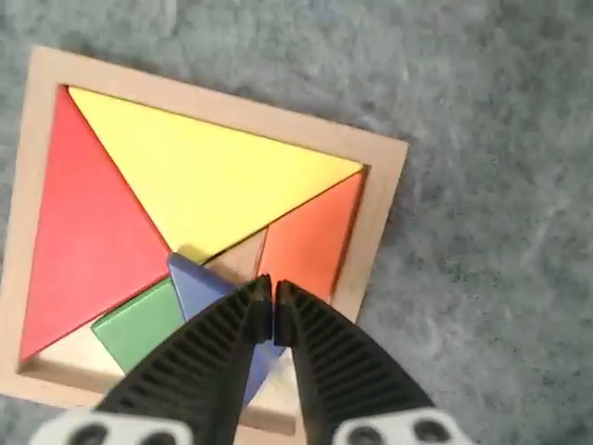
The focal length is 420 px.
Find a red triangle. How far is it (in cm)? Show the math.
Location: (102, 250)
Opposite edges: (38, 222), (163, 240)
Size in the image = √((163 - 38)² + (240 - 222)²) = 126 px
True size ≈ 4.2 cm
Depth = focal length · true size / size in the image = 420 · 4.2 / 126 = 14.0 cm
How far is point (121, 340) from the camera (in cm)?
14.6
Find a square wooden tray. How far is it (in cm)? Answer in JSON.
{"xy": [56, 385], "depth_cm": 15.2}
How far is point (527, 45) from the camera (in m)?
0.14
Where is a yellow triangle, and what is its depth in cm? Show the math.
Location: (210, 183)
Opposite edges: (182, 252), (216, 125)
Size in the image = √((216 - 182)² + (252 - 125)²) = 131 px
True size ≈ 4.4 cm
Depth = focal length · true size / size in the image = 420 · 4.4 / 131 = 14.1 cm
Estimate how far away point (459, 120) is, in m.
0.14
